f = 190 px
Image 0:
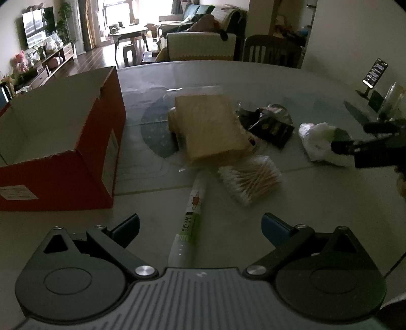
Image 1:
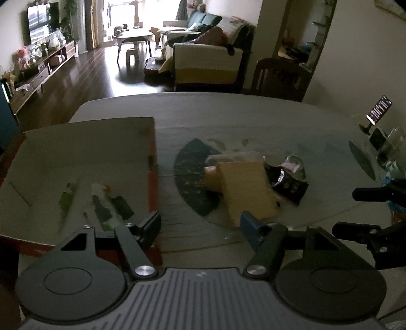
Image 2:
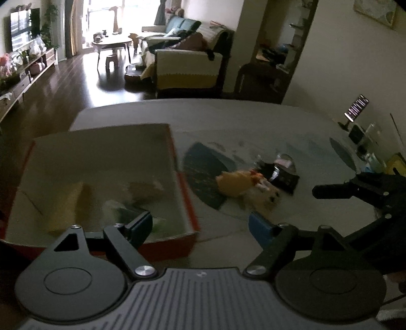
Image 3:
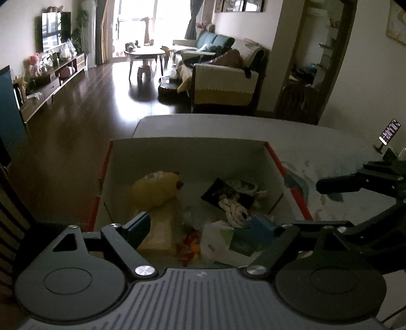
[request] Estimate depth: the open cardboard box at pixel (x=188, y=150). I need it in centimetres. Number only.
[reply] 31.8
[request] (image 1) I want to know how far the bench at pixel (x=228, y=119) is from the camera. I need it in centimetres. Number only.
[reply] 49.5
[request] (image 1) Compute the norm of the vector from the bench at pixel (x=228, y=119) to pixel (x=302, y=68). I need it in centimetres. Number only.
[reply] 97.2
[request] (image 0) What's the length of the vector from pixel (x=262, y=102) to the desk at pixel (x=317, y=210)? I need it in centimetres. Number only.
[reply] 27.0
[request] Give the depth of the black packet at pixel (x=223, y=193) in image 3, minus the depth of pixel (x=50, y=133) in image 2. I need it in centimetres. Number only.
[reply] -112.5
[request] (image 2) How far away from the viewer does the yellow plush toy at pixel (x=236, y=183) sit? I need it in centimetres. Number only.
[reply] 35.0
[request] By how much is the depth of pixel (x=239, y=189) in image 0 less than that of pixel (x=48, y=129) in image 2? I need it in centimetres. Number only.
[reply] 122.2
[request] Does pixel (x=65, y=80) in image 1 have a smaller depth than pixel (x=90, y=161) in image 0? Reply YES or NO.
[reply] NO.
